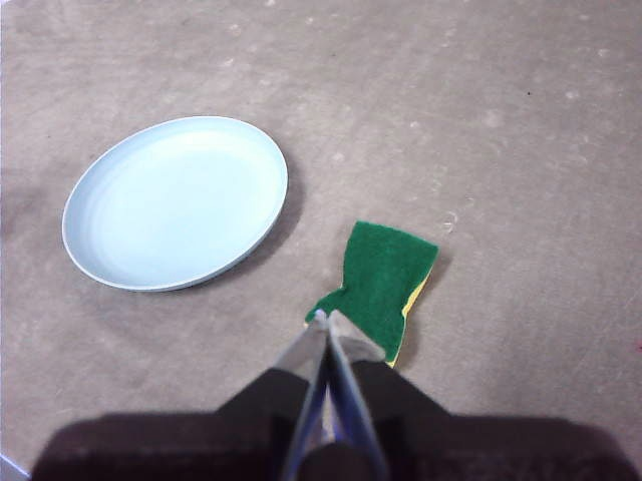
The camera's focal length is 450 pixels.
Please tell me the depth of the cloth located at <386, 282> as seen from the camera.
I'd say 0.317 meters.
How far does the cloth located at <386, 282> sit from the plate located at <178, 200>?
roughly 0.219 meters
Looking from the camera, how much further away is point <318, 201> than point <334, 402>?
It's 0.297 meters farther away.
How far is point <139, 264> from where the picture was taken?
Approximately 0.381 meters.
Give the 3D distance separating point <318, 201> and point <247, 361>.
They're about 0.156 meters apart.
Say the depth of the plate located at <178, 200>.
Maybe 0.422 meters.
Is point <132, 190> nearer to the camera than point <247, 361>, or the other way round?
point <247, 361>
